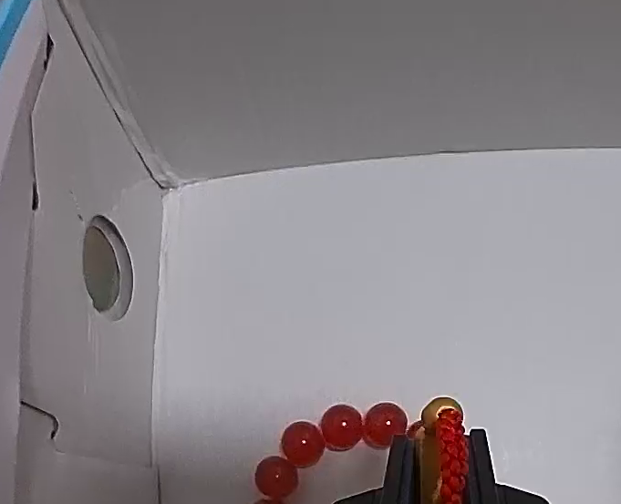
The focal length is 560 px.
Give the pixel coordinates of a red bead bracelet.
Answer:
(304, 452)

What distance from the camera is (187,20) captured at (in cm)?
16.0

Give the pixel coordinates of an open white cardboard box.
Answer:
[440,87]

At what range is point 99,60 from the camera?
0.166 m

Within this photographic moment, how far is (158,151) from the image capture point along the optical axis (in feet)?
0.694

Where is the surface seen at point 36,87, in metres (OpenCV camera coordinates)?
(-0.075, -0.045, 0.133)

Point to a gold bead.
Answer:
(439, 406)

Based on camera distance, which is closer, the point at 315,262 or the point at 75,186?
the point at 75,186

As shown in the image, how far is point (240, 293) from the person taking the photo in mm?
206

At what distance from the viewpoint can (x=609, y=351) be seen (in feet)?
0.578

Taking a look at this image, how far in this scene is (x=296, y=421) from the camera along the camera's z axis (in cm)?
18.1

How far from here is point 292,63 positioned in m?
0.179

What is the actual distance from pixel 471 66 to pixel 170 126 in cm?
10.9

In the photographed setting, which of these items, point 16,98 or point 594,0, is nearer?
point 16,98

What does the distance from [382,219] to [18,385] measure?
143mm

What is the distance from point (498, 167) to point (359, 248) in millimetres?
67

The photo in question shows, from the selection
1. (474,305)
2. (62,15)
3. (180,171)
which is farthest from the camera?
(180,171)

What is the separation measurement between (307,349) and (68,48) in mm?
127

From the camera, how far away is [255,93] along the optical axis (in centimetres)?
19.1

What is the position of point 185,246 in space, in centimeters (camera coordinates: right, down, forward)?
(-5.0, -0.3, 21.9)
